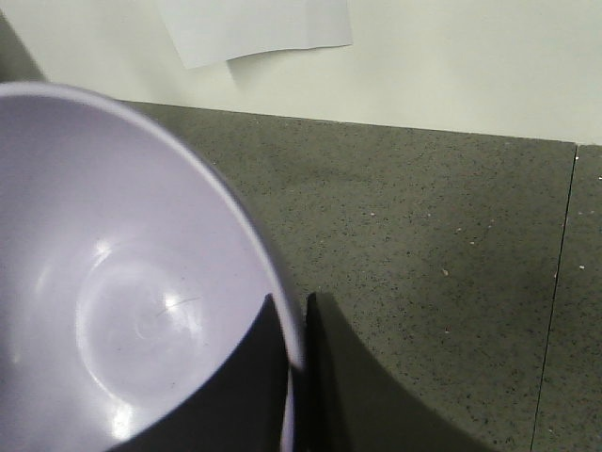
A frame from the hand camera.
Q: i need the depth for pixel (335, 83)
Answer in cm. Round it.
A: approx. 56 centimeters
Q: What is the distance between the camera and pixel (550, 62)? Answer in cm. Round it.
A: approx. 43 centimeters
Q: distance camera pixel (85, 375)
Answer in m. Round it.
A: approx. 0.16 meters
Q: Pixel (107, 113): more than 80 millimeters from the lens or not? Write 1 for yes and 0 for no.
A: 1
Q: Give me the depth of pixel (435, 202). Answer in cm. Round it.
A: approx. 48 centimeters
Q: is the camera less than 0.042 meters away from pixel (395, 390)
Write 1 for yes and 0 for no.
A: 0
